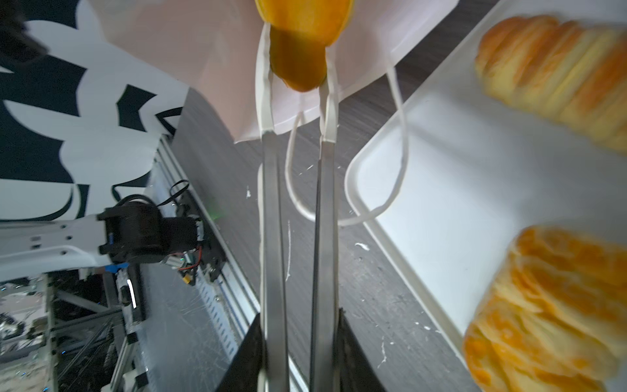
**Question:** Would you say the point at (139, 80) or the twisted pastry @ (298, 51) is farther from the camera?
**Answer:** the point at (139, 80)

**Question:** Tell me how far into the scene the tray @ (441, 170) sits, measured from the camera. [cm] A rough figure will do.
**Answer:** 19 cm

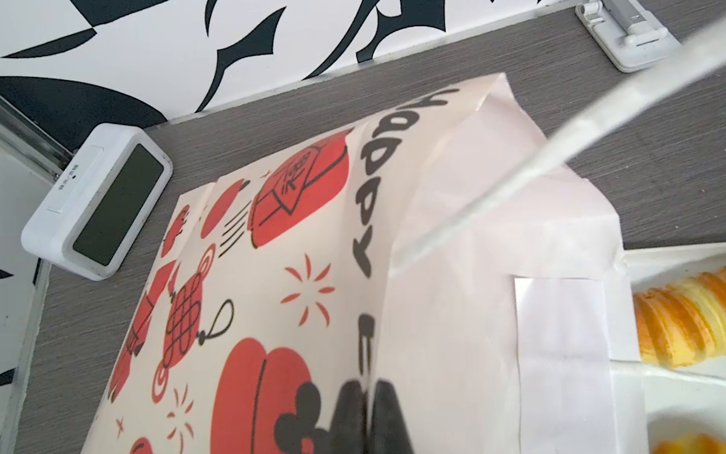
**Question:** Would you say the point at (459, 42) or the white digital clock @ (99, 206) is farther from the camera?
**Answer:** the point at (459, 42)

**Question:** Tell me how far into the scene the point at (391, 394) sits, measured from the camera. [cm] A rough figure will do.
**Answer:** 9 cm

